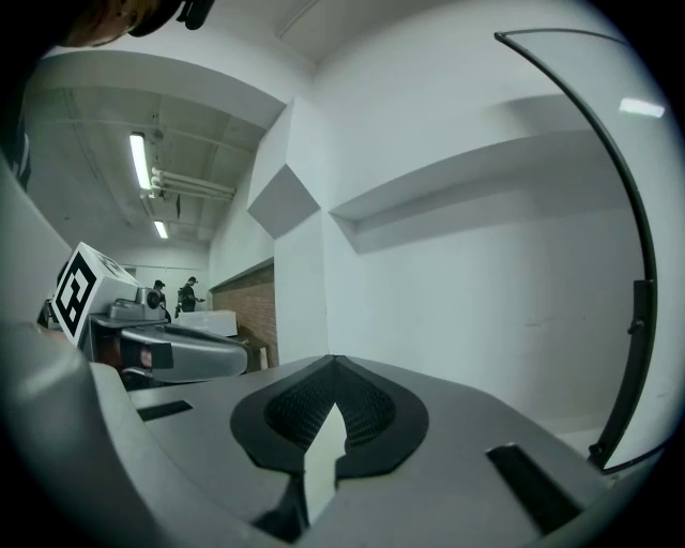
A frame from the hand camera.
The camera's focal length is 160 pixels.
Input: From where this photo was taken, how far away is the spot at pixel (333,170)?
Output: approximately 56.7 centimetres
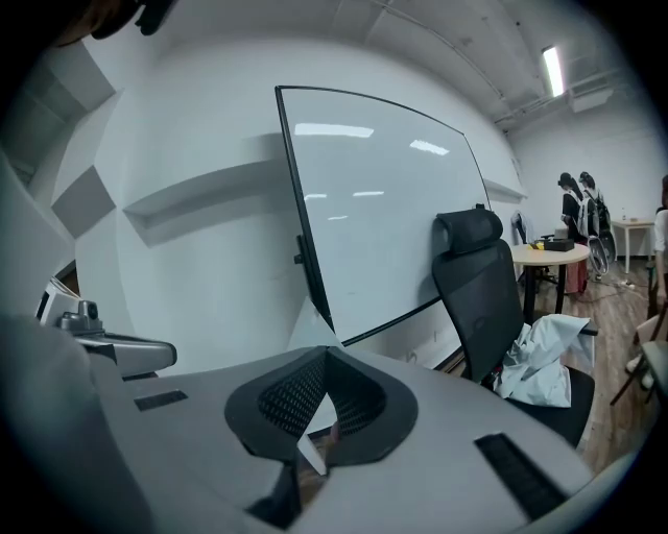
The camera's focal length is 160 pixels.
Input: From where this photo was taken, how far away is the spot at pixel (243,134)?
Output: approximately 45.7 centimetres
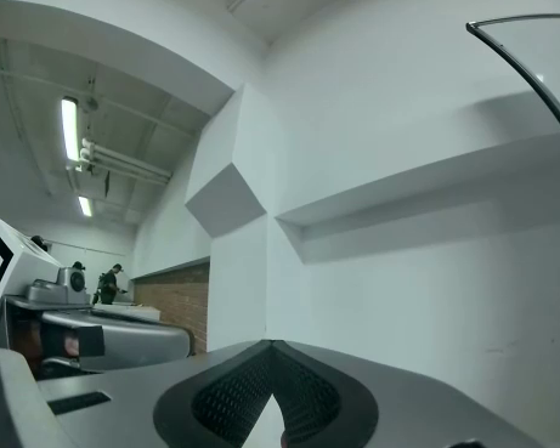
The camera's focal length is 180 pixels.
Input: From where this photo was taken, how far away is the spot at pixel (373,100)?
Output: approximately 48.0 centimetres
